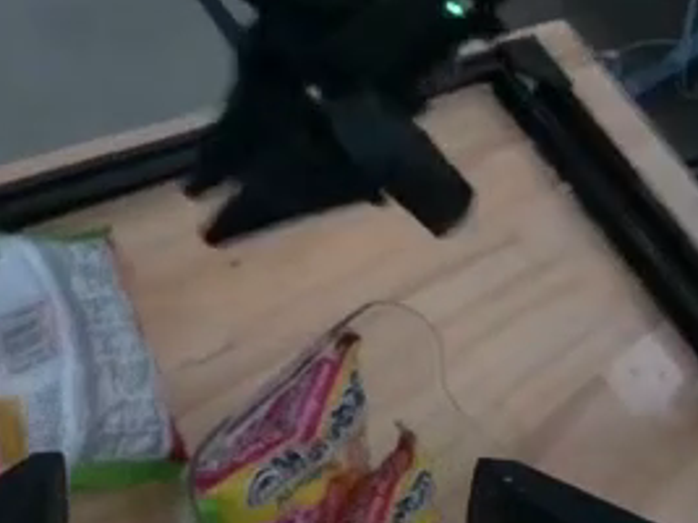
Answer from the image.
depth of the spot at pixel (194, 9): 82 inches.
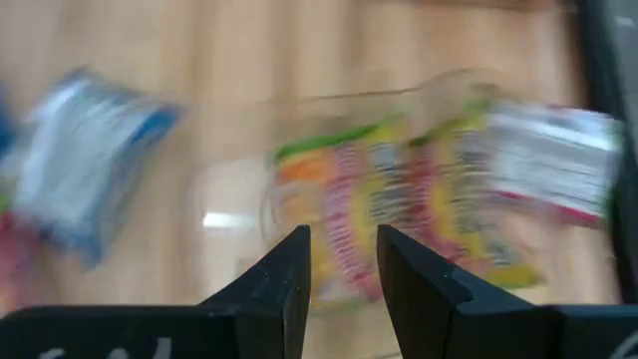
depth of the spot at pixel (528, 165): 11 inches.
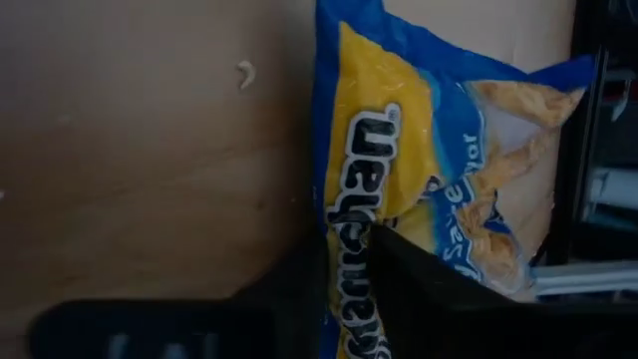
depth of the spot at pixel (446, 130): 5 inches.
